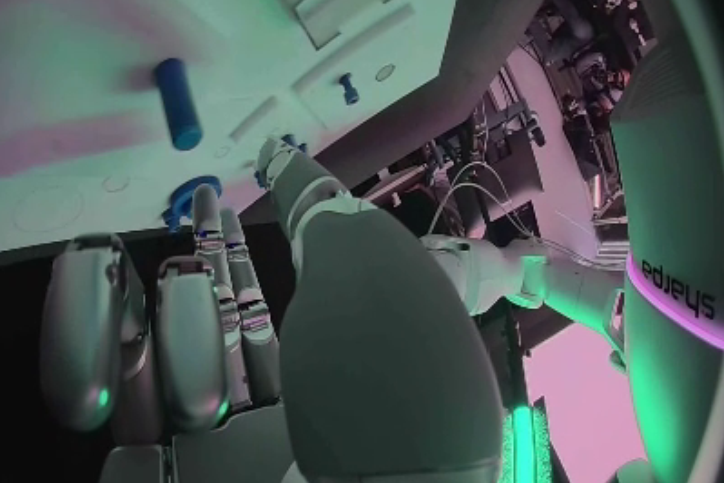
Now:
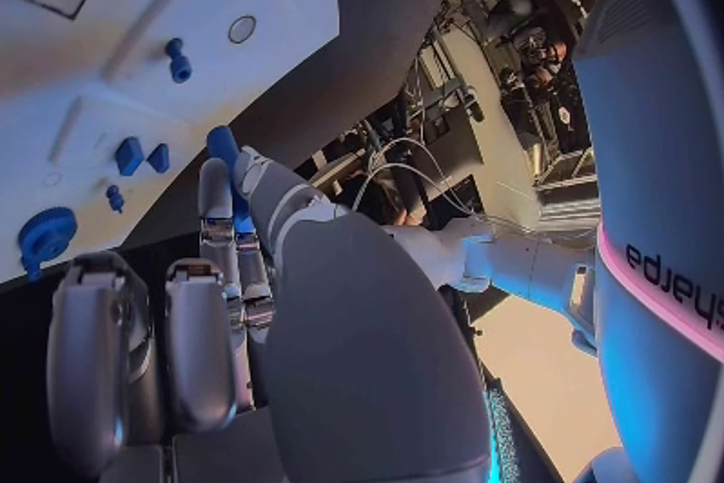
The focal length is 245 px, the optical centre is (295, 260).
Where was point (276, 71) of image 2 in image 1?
[391, 100]
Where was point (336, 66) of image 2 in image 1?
[428, 97]
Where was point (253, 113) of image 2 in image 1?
[363, 129]
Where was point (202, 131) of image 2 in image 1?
[329, 138]
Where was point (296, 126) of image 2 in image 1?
[387, 141]
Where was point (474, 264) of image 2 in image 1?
[531, 281]
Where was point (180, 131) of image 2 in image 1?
[318, 136]
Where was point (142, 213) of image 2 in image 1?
[258, 197]
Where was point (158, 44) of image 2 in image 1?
[338, 75]
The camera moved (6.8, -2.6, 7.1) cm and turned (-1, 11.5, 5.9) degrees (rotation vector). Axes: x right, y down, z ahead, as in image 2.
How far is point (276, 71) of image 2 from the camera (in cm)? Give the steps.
Match in image 1: (391, 100)
Lens distortion: too large to triangulate
Depth by eye ≈ 22.2 cm
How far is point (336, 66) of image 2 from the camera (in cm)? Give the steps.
Match in image 1: (428, 97)
Lens distortion: too large to triangulate
Depth by eye ≈ 28.7 cm
